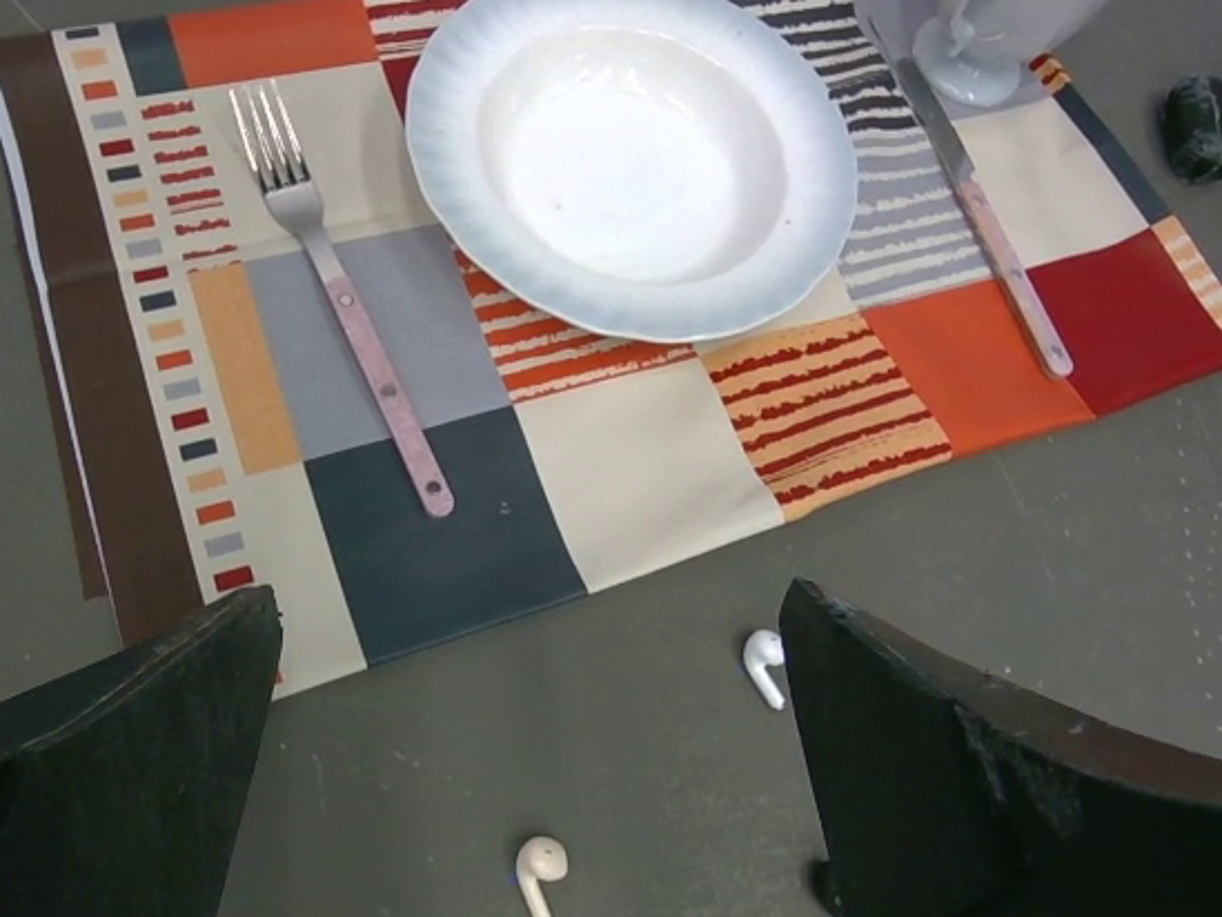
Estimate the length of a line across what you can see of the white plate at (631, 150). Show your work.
Real size ~ 20.6 cm
Edges: (423, 55), (839, 251)
Apparent size = sqrt((839 - 423)**2 + (251 - 55)**2) = 460 px
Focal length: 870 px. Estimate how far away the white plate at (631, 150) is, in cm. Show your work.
Depth = focal length * real size / apparent size = 870 * 20.6 / 460 = 39.0 cm
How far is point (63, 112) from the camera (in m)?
0.389
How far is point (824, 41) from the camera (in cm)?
48.1
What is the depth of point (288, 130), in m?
0.404
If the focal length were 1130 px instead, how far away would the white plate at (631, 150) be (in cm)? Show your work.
Depth = focal length * real size / apparent size = 1130 * 20.6 / 460 = 50.6 cm
